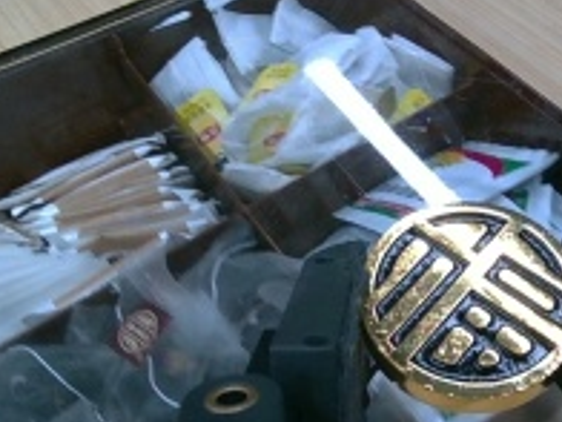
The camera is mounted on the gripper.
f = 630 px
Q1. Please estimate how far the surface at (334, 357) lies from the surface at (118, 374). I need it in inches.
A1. Roughly 6.3in

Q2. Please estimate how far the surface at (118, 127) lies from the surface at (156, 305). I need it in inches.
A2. Roughly 5.9in

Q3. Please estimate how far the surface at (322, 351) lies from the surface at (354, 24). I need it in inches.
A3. Roughly 11.7in

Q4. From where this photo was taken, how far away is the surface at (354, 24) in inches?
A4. Roughly 13.5in

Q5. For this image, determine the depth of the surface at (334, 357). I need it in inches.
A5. Roughly 2.8in

